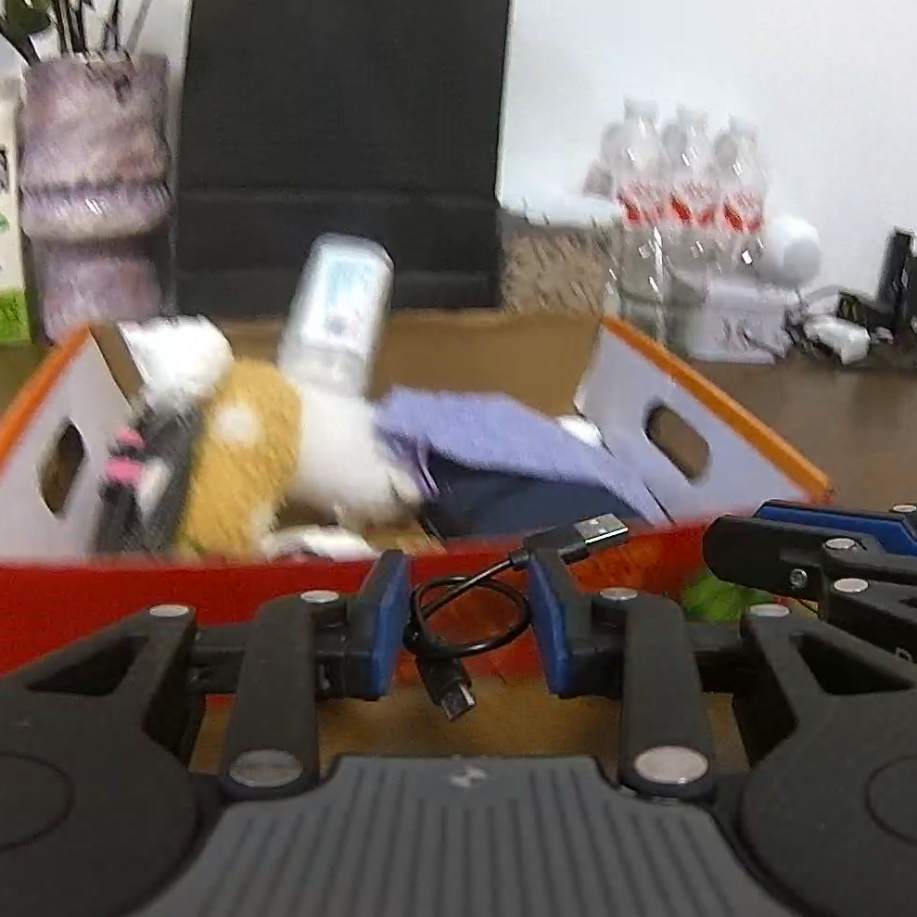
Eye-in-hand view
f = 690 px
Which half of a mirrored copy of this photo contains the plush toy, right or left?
right
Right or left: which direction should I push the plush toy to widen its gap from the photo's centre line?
left
